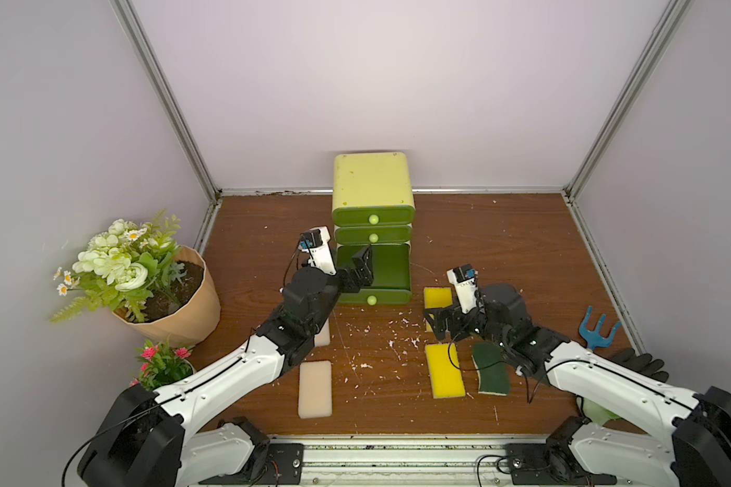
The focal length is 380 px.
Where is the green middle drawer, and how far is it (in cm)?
(348, 234), 97.0 cm
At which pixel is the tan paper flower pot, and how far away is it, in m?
(185, 308), 0.780 m
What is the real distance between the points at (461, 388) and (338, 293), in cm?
36.8
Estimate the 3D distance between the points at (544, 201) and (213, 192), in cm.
107.5
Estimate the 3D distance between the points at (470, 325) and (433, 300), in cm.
25.5
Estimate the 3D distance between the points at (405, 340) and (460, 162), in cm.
70.4
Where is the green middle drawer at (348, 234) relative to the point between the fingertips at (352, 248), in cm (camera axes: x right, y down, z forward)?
-1.9, -2.6, 16.6
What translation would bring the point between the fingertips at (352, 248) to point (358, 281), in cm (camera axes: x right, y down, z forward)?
1.5, 5.9, -7.7
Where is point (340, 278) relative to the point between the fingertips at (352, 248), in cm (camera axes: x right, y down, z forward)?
-1.9, 5.2, -8.7
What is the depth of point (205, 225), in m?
1.226
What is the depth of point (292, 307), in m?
0.605
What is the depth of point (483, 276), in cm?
103.0
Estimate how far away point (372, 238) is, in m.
0.969
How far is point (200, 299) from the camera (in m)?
0.793
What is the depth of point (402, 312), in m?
0.962
